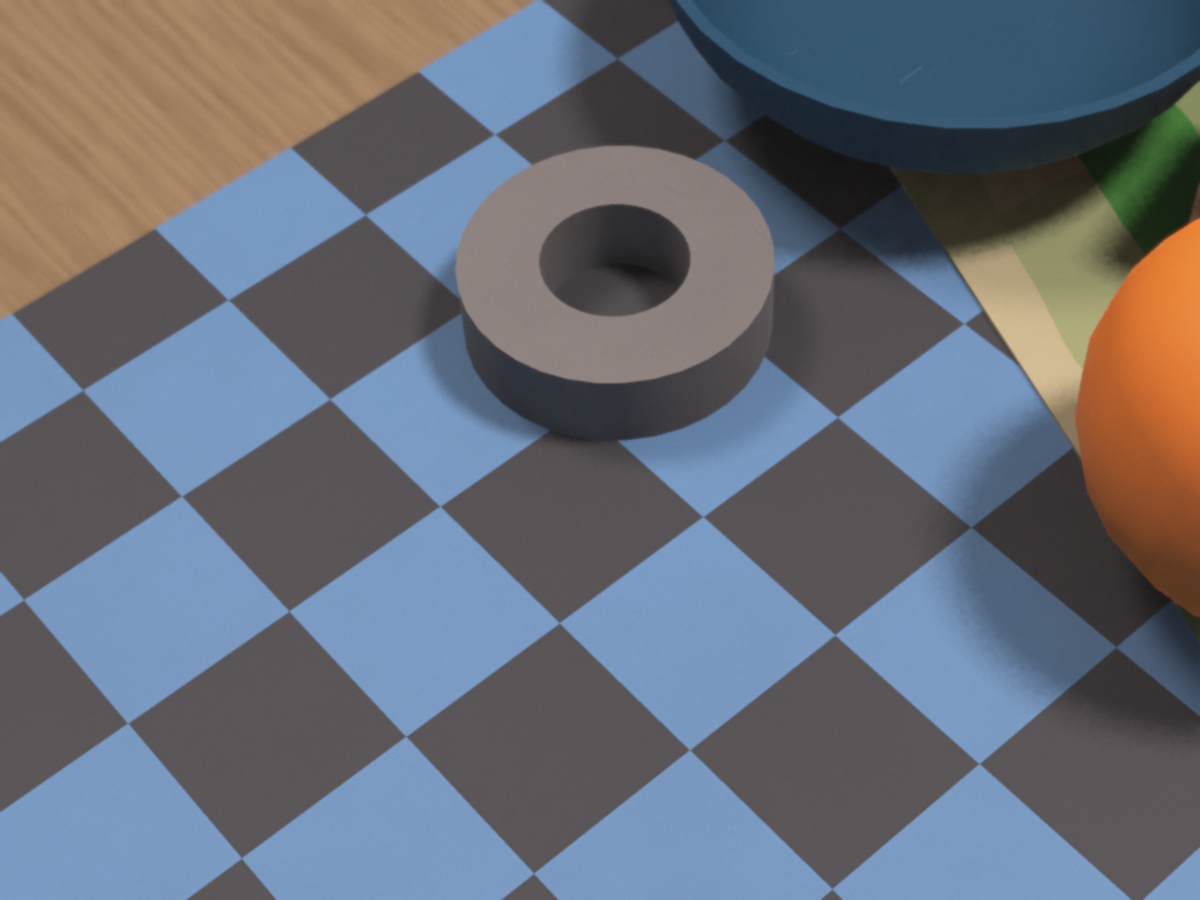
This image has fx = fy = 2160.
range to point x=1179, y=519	15 in
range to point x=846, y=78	20 in
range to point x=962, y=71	20 in
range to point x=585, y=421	18 in
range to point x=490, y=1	75 in
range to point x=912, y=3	20 in
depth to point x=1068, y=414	18 in
